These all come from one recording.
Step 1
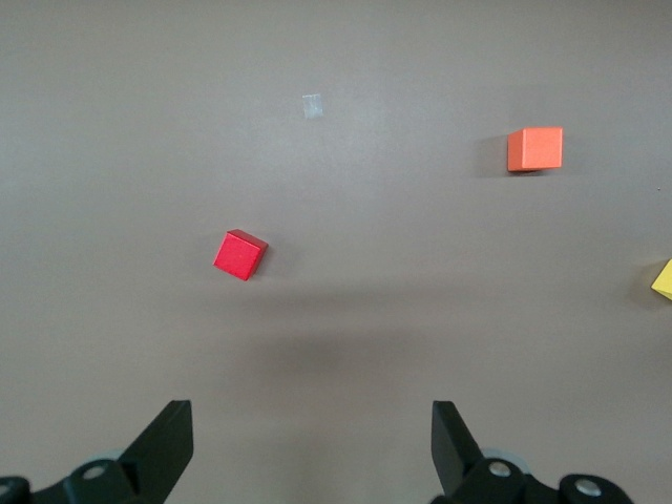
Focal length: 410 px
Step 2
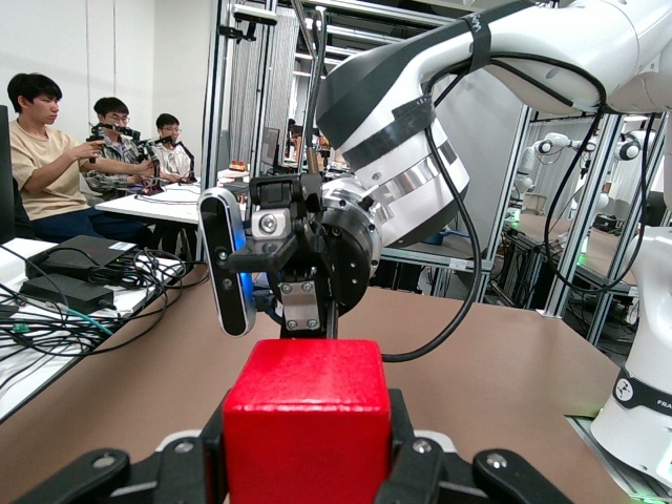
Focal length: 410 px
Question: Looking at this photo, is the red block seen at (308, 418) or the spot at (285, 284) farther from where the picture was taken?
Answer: Farther: the spot at (285, 284)

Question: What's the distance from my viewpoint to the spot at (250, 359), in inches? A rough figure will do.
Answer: Maybe 6 inches.

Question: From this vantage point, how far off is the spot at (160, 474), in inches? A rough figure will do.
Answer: It's roughly 4 inches from the lens.

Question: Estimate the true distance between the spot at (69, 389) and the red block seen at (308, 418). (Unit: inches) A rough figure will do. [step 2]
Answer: ~29 inches

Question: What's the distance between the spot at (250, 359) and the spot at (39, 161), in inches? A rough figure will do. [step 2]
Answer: Just about 117 inches.

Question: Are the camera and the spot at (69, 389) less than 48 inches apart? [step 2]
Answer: yes

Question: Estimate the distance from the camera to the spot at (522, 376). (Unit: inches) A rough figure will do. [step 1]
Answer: Maybe 23 inches.

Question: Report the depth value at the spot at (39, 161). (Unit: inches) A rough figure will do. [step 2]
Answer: I'd say 96 inches.

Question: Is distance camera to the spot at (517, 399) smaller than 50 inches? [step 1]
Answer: yes

